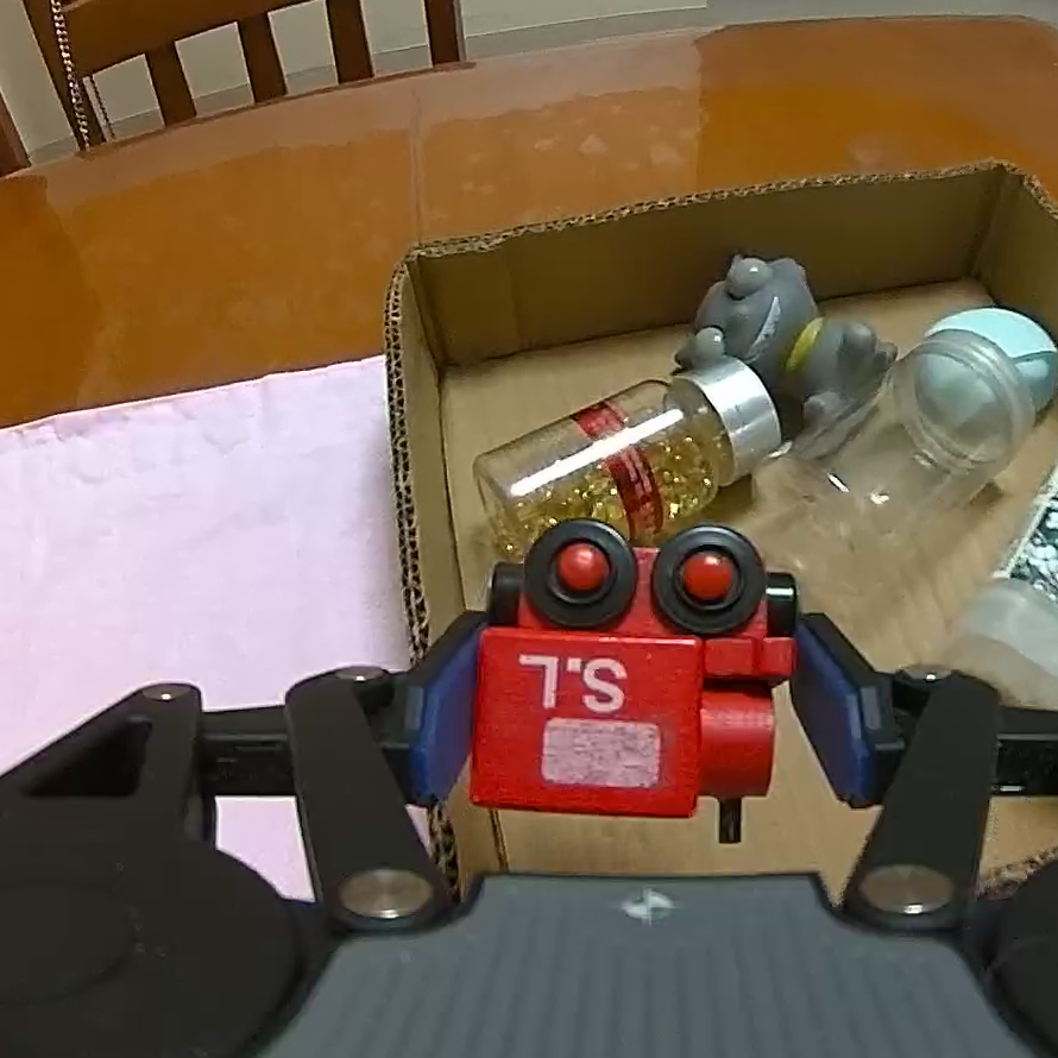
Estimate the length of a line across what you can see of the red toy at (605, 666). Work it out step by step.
Actual size: about 4.5 cm
Endpoints: (478, 649), (770, 689)
Size in the image = sqrt((770 - 478)^2 + (689 - 649)^2) = 295 px
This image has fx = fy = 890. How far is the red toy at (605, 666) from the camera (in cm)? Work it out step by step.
Distance = focal length * actual size / size in the image = 890 * 4.5 / 295 = 13.6 cm
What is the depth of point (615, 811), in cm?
12.0
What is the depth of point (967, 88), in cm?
50.9
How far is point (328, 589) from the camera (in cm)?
29.4
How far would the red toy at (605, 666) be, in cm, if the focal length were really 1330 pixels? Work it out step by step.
Distance = focal length * actual size / size in the image = 1330 * 4.5 / 295 = 20.3 cm
